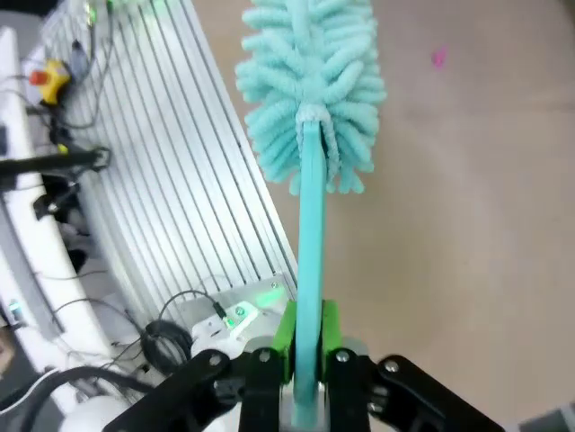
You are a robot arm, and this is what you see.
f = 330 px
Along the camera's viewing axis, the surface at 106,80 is 552 millimeters out.
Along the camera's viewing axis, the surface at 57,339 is 657 millimeters out.
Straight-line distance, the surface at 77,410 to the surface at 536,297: 508 millimeters.
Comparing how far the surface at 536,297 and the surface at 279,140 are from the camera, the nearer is the surface at 279,140.
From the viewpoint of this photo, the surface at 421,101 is 283 millimeters away.
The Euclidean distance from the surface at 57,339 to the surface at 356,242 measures 797 millimeters.
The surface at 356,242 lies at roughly 337 millimeters from the camera.
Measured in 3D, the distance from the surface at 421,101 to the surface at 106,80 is 597 millimeters.
